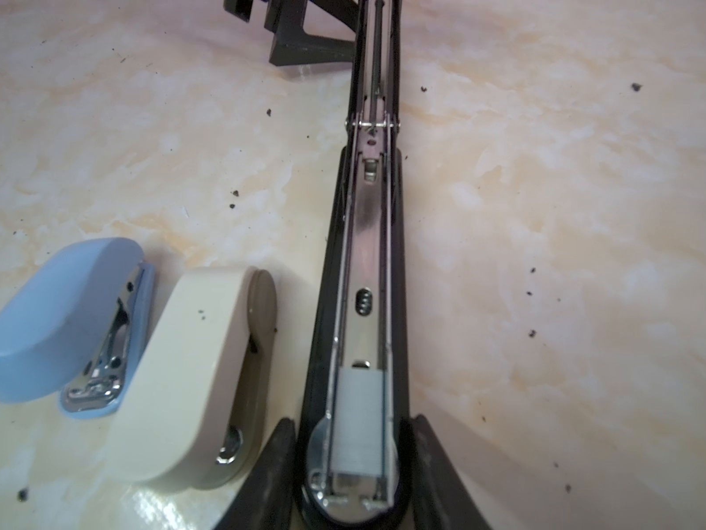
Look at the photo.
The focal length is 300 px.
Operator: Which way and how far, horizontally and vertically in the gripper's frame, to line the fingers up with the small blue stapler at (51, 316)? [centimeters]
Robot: 8.9 left, 3.4 up
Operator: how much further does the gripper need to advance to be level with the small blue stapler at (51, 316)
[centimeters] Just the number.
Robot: 1.3
